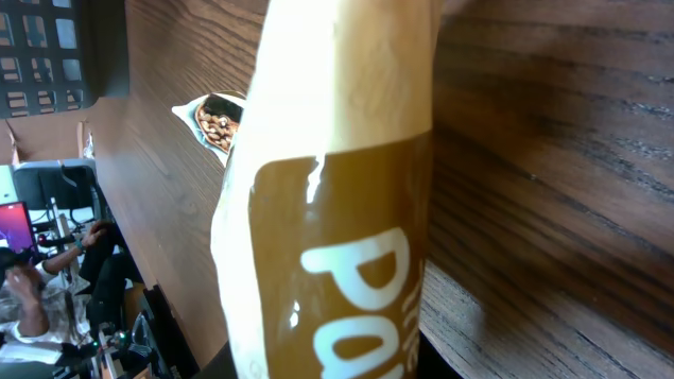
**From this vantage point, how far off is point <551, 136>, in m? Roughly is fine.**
0.09 m

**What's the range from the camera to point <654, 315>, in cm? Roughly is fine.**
8 cm

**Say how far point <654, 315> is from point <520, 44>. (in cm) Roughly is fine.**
7 cm

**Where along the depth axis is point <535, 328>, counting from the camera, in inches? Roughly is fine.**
4 in

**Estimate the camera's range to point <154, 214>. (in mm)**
399 mm

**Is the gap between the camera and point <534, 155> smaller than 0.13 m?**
Yes

